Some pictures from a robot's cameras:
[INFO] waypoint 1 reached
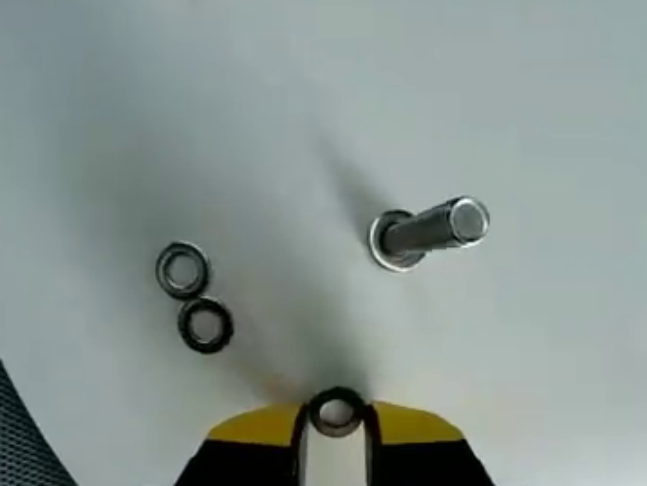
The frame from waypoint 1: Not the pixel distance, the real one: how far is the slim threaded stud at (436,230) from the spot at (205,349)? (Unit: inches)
3.4 inches
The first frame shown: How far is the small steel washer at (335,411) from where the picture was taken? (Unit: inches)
4.8 inches
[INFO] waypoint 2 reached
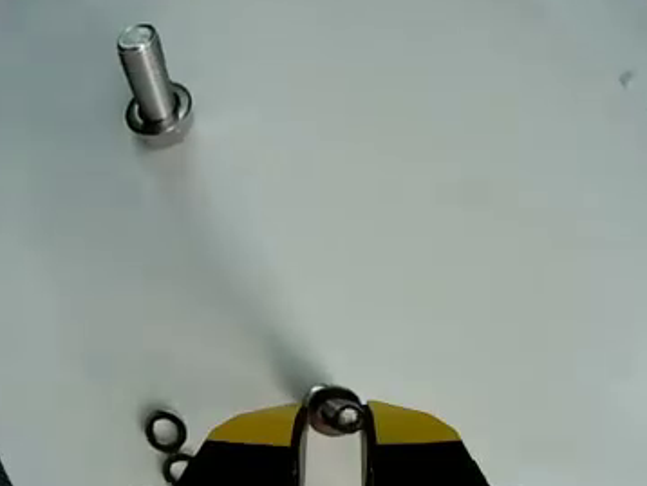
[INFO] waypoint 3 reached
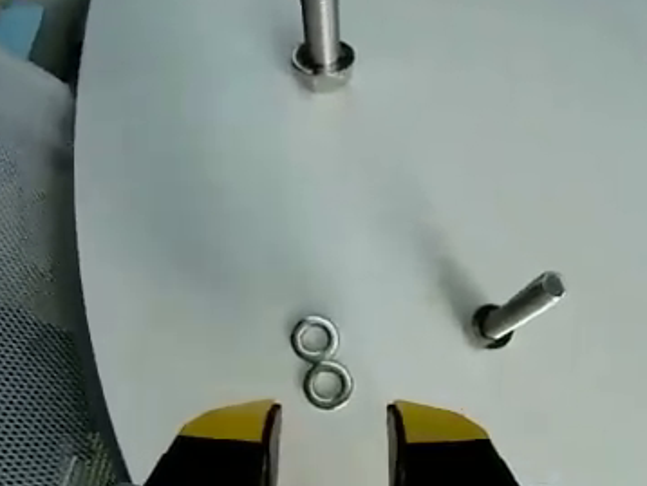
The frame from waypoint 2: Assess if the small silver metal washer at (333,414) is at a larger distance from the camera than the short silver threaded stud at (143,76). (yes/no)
No
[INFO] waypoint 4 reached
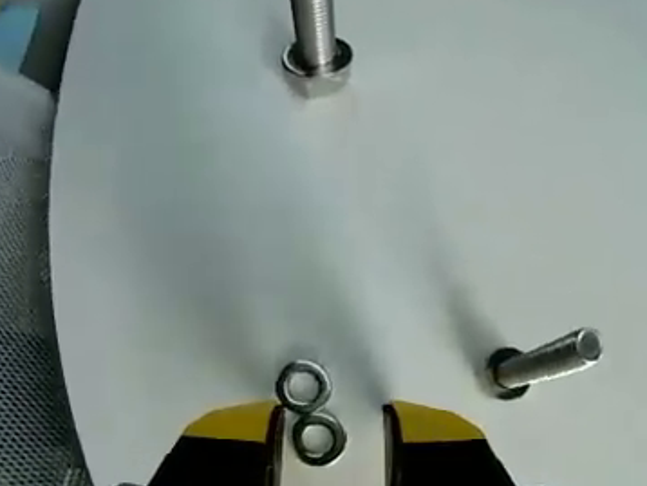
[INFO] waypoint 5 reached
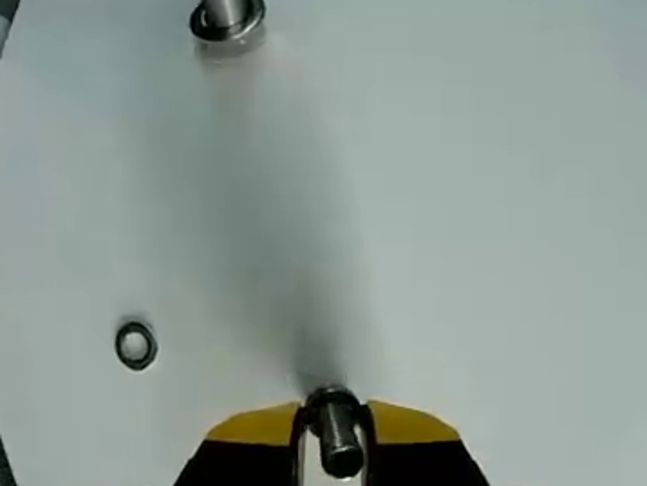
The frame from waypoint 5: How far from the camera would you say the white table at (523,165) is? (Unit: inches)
6.1 inches
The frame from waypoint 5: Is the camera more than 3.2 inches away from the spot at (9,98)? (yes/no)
Yes
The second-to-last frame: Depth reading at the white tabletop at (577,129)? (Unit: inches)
6.8 inches
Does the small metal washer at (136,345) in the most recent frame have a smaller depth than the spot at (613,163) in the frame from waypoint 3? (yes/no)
Yes
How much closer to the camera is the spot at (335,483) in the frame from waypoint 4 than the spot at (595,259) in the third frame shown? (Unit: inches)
1.8 inches
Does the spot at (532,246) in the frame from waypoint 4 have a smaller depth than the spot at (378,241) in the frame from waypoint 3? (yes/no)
Yes
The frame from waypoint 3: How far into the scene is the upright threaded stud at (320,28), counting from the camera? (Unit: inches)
6.9 inches
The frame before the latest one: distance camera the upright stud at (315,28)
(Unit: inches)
6.1 inches
